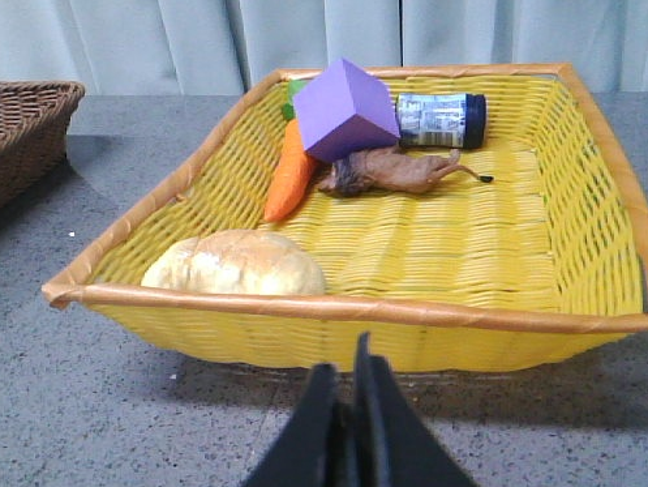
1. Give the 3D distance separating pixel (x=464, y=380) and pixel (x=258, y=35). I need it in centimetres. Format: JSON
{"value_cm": 54.0}
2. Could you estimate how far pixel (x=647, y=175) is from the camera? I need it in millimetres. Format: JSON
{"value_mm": 527}
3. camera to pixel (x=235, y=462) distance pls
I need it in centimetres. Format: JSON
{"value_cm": 31.3}
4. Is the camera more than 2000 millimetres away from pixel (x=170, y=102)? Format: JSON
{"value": false}
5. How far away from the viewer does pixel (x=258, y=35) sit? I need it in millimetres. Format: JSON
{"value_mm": 755}
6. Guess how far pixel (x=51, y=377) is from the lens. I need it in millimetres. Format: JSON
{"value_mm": 377}
